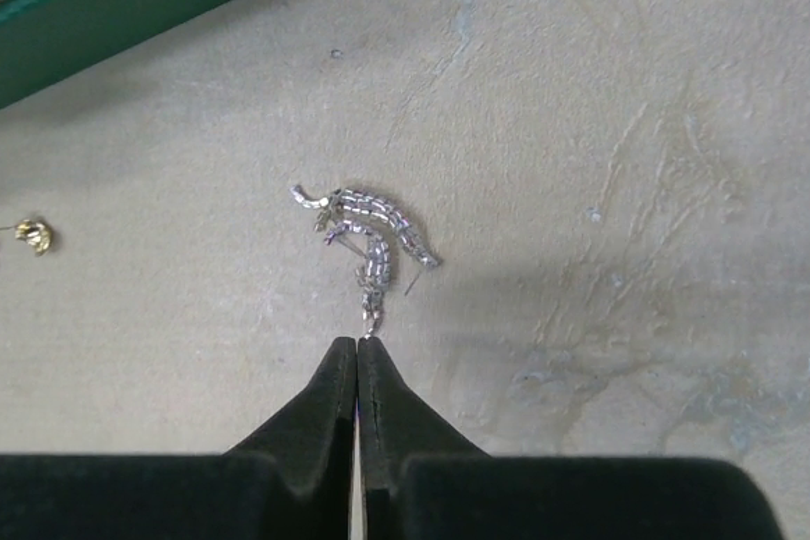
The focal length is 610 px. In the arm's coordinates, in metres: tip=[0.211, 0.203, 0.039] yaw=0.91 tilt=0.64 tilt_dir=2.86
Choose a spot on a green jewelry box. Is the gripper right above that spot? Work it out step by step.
Green jewelry box: at (50, 6)
Going straight down, the gripper lands at: (388, 305)
Offset right in the picture ≈ -0.057 m
Offset up in the picture ≈ 0.077 m
Picture right, in the arm's axes = (cos(yaw), sin(yaw)) = (cos(0.91), sin(0.91)) = (0.614, 0.790)
Picture up, in the arm's axes = (-sin(yaw), cos(yaw)) = (-0.790, 0.614)
Move = offset right * picture right + offset up * picture up = -0.057 * (0.614, 0.790) + 0.077 * (-0.790, 0.614) = (-0.096, 0.002) m
Target = tip + move = (0.211, 0.203) + (-0.096, 0.002) = (0.115, 0.205) m
Distance to move = sqrt((-0.096)^2 + 0.002^2) = 0.096 m
Lined up (within 0.02 m)? 0.096 >= 0.02, so no
